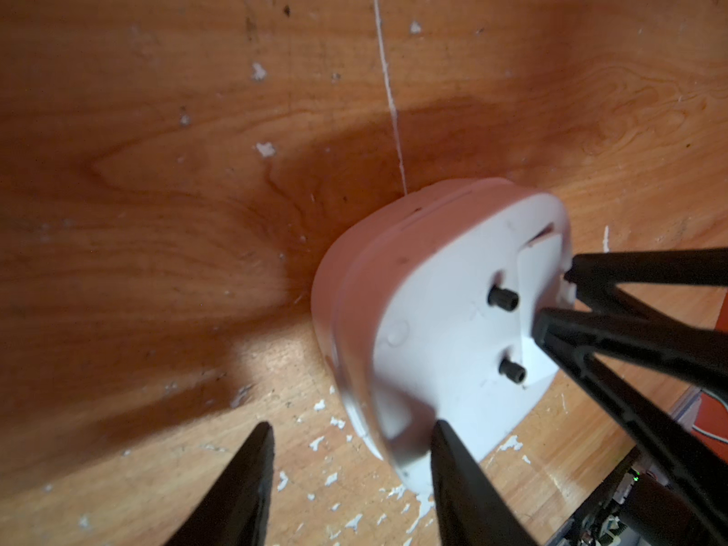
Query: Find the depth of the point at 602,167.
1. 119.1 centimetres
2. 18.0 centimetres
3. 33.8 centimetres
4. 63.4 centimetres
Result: 2.
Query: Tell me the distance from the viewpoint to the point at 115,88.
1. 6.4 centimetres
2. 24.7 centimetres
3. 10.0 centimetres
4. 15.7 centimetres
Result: 1.
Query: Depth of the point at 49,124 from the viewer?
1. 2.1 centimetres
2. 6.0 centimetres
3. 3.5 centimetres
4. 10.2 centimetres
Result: 2.
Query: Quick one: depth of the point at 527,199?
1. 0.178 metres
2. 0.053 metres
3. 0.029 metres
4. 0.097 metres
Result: 4.
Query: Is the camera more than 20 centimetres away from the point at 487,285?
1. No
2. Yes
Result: 1.
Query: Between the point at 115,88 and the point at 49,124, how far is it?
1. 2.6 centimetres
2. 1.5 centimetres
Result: 2.
